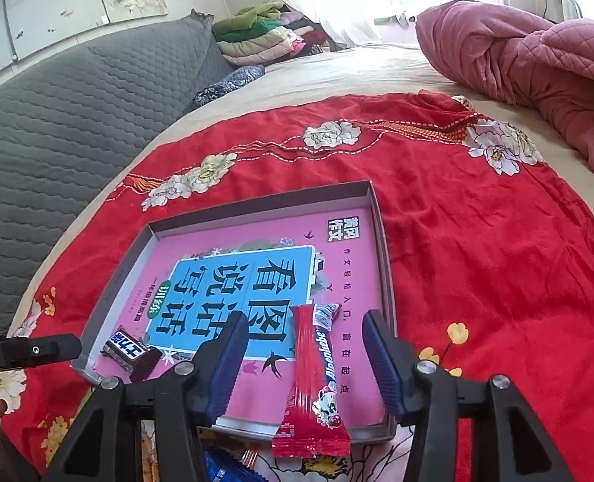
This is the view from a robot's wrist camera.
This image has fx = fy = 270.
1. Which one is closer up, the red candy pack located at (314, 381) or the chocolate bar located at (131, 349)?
Should be the red candy pack.
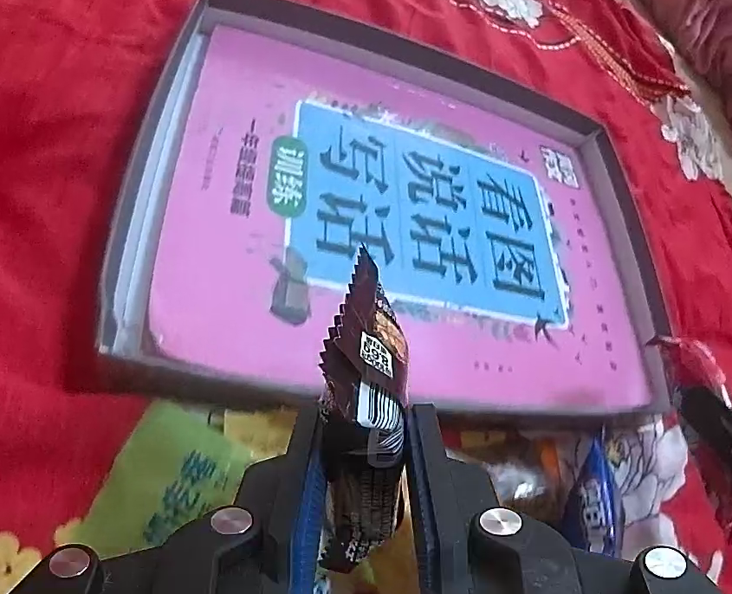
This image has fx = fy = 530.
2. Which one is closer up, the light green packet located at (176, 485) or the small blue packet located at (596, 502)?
Should be the light green packet.
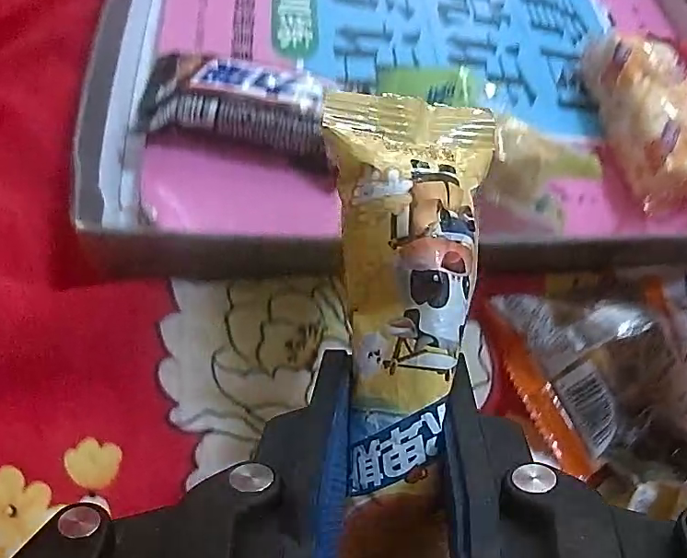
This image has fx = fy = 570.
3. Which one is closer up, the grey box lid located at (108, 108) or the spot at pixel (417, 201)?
Should be the spot at pixel (417, 201).
